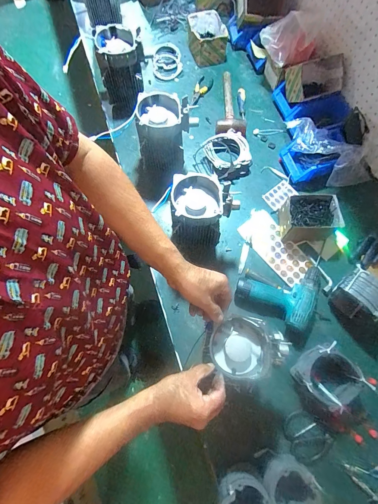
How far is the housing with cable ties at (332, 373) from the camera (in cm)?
66.5
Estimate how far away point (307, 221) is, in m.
0.752
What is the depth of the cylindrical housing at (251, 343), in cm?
54.3
